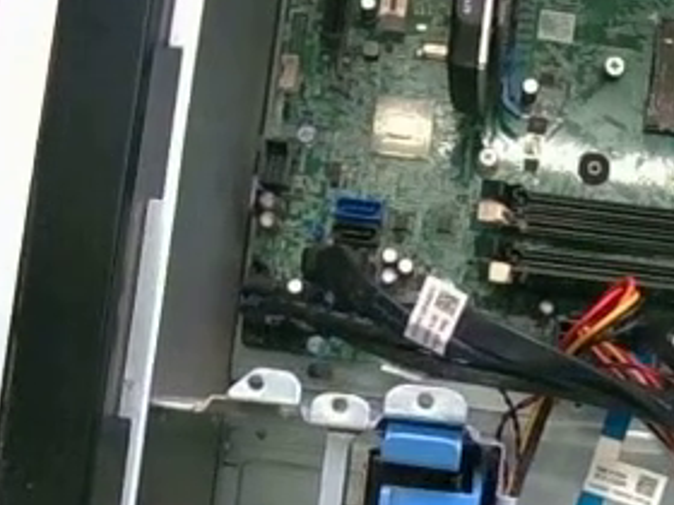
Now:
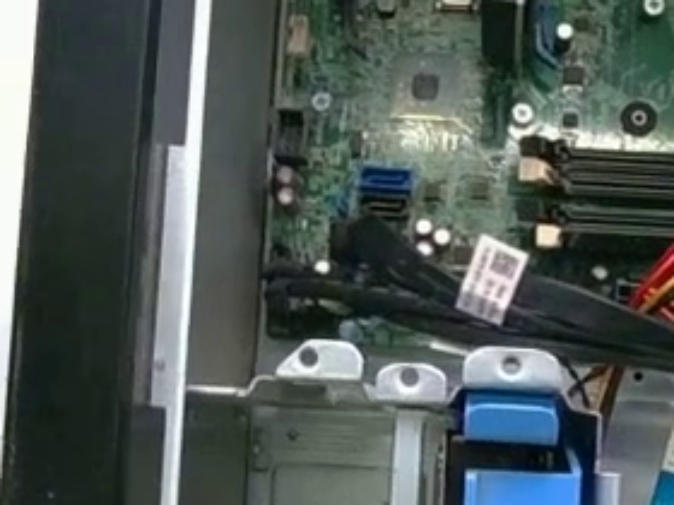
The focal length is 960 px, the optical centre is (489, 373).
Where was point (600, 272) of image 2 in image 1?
[546, 307]
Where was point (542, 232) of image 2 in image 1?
[495, 268]
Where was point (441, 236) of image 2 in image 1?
[405, 265]
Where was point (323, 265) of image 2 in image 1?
[296, 284]
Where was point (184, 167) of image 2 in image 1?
[160, 218]
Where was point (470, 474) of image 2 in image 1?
[385, 490]
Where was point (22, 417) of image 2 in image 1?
[11, 420]
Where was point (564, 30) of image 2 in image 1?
[530, 84]
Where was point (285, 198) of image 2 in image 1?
[266, 221]
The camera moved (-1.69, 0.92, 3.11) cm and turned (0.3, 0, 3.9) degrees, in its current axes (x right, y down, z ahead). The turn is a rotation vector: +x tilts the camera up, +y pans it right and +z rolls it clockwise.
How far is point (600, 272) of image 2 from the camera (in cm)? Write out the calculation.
Match in image 1: (546, 307)
Lens distortion: small
Without the rotation = (546, 307) rotated by (-0.3, 0, -3.9) degrees = (542, 308)
Shift in x = 542 - 600 = -58 px
Pixels from centre = 542 - 489 = 53 px
Depth = (focal length × move right - pixels from centre × move ahead) / shift = (960 × (-1.69) - 53 × 3.11) / (-58) = (-1622.4 - 164.83) / (-58) = -1787.23 / (-58) = 30.8 cm
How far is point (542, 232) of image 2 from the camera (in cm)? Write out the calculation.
Match in image 1: (495, 268)
Lens distortion: small
Without the rotation = (495, 268) rotated by (-0.3, 0, -3.9) degrees = (488, 273)
Shift in x = 488 - 542 = -54 px
Pixels from centre = 488 - 489 = -1 px
Depth = (focal length × move right - pixels from centre × move ahead) / shift = (960 × (-1.69) - (-1) × 3.11) / (-54) = (-1622.4 - (-3.11)) / (-54) = -1619.29 / (-54) = 30.0 cm
